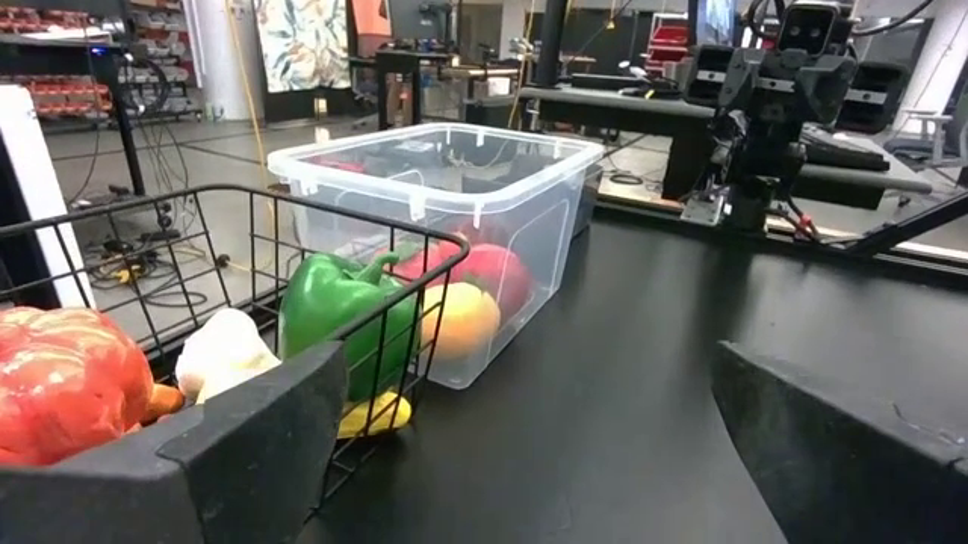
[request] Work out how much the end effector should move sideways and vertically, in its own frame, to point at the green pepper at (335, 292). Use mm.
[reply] Left: 87mm, down: 35mm
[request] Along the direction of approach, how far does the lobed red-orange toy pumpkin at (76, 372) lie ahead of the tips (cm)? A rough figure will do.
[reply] Approximately 6cm
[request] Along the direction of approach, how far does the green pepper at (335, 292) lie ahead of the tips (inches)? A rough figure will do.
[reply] Approximately 5in
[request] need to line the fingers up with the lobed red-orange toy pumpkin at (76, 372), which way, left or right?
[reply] Left
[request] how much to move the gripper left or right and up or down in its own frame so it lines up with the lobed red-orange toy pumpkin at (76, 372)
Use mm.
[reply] Left: 162mm, down: 39mm
